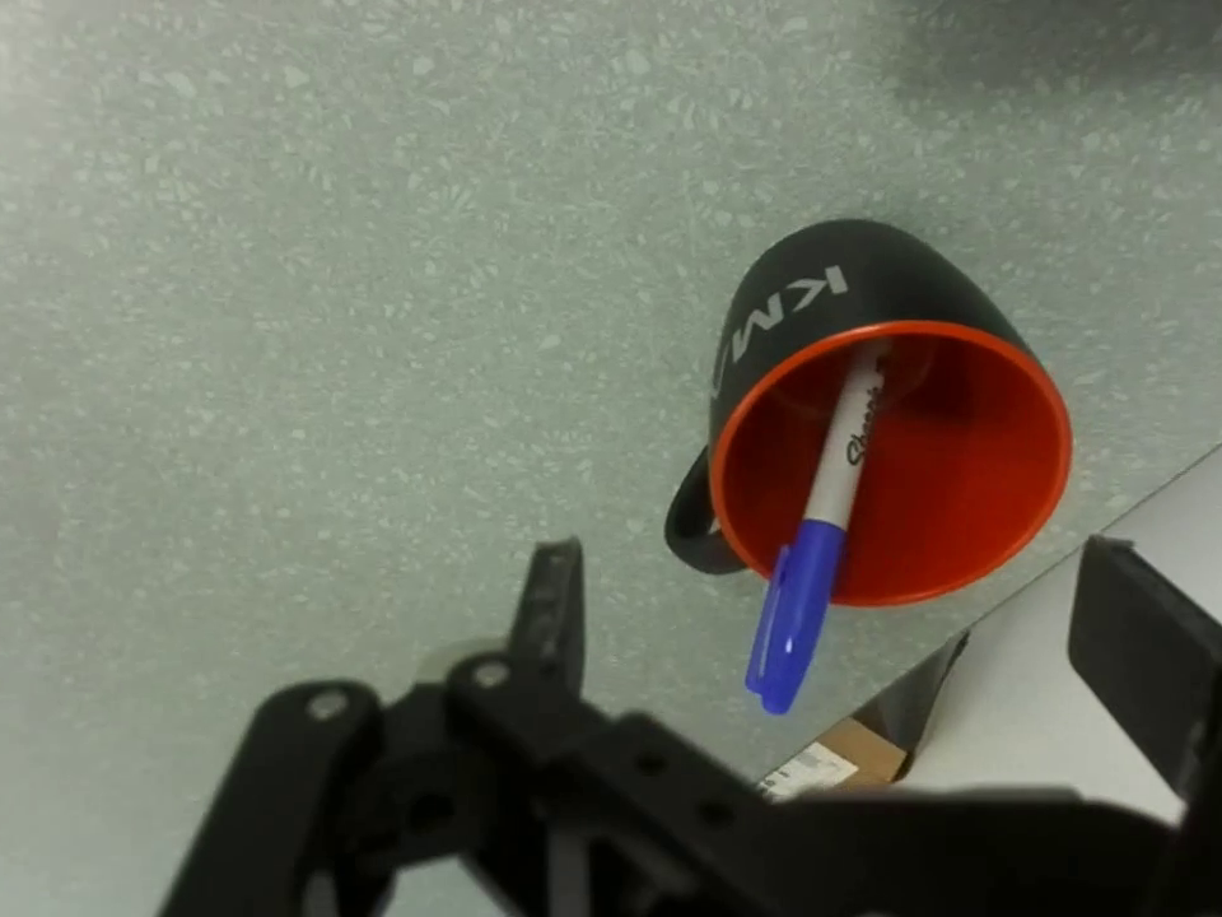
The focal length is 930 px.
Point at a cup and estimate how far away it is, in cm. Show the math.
Position in the image: (965, 469)
Edge pixels: (835, 602), (939, 254)
Apparent size = sqrt((939 - 835)^2 + (602 - 254)^2) = 363 px
Actual size: about 10.0 cm
Distance = focal length * actual size / apparent size = 930 * 10.0 / 363 = 25.6 cm
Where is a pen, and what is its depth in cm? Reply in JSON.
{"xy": [807, 562], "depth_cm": 24.6}
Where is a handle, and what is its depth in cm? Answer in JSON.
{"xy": [699, 545], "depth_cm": 27.6}
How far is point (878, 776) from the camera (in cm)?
68.7
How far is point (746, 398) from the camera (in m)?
0.218
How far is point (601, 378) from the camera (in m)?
0.320
